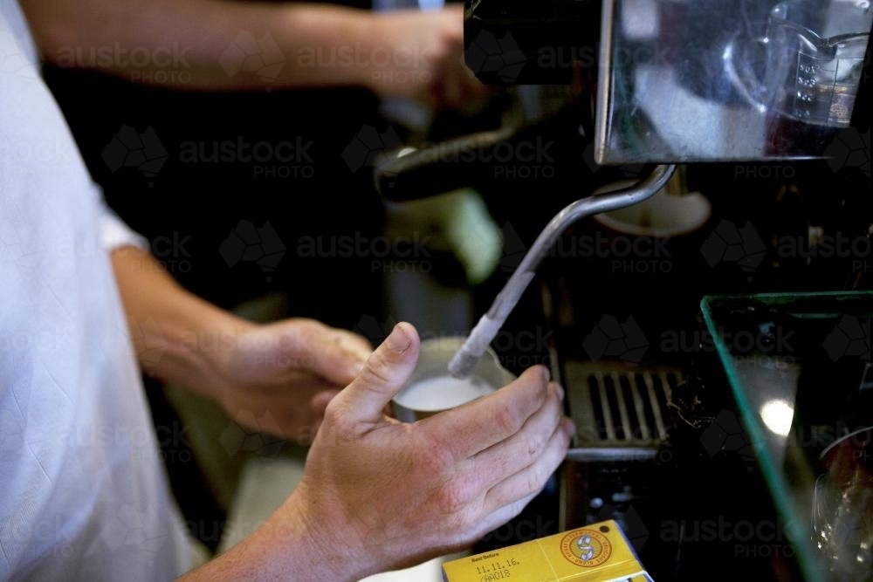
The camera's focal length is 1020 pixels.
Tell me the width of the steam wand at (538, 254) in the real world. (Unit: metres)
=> 0.011 m
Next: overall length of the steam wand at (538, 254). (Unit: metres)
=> 0.210 m
